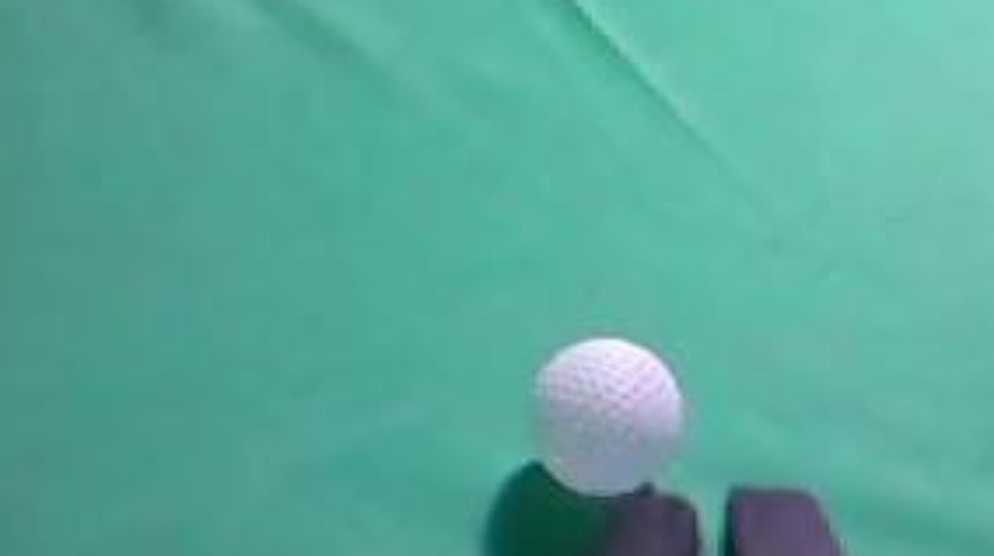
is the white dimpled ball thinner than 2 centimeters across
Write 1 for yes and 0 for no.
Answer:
0
